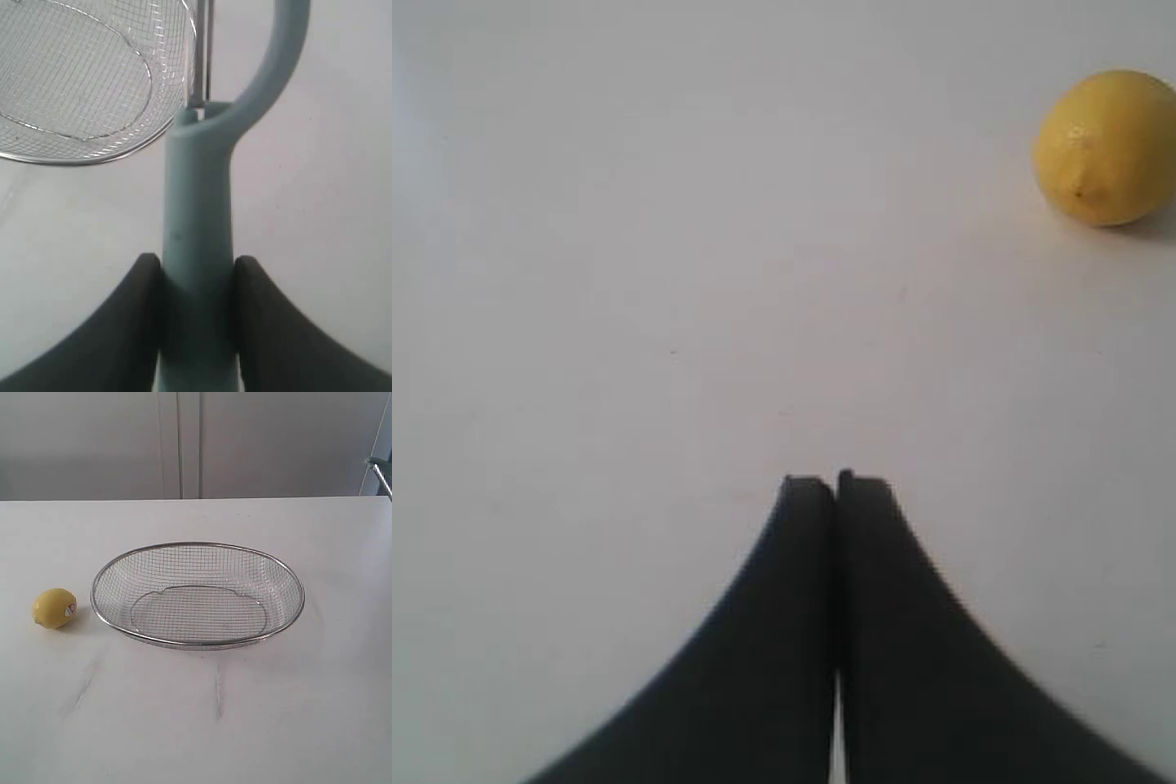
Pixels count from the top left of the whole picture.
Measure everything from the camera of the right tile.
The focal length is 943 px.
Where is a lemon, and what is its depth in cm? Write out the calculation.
Position in the image: (1115, 147)
Opposite edges: (1086, 224), (1141, 74)
Size in pixels = √((1141 − 1086)² + (224 − 74)²) = 160 px
Physical size ≈ 5.8 cm
Distance = focal length × physical size ÷ size in pixels = 943 × 5.8 ÷ 160 = 34.2 cm
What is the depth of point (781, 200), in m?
0.391
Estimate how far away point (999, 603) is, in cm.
24.9
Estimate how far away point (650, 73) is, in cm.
48.0
